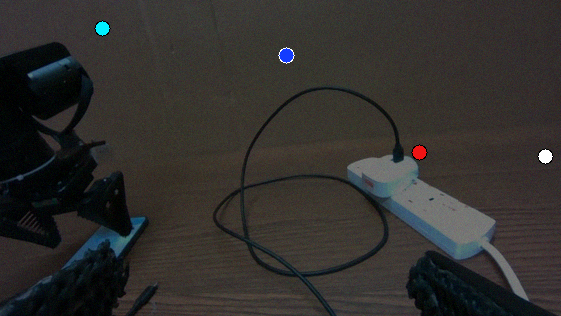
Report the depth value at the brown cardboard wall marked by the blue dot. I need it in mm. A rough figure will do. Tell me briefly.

Its depth is about 562 mm.

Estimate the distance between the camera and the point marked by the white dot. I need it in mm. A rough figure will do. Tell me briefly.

The depth is 454 mm.

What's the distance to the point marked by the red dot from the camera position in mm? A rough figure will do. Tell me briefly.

Its depth is about 525 mm.

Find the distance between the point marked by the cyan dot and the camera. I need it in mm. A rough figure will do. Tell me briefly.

Estimated at 577 mm.

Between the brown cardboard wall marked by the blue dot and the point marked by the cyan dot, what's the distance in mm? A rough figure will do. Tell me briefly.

Straight line: 371 mm.

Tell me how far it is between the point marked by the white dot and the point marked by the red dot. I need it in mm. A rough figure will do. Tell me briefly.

roughly 174 mm

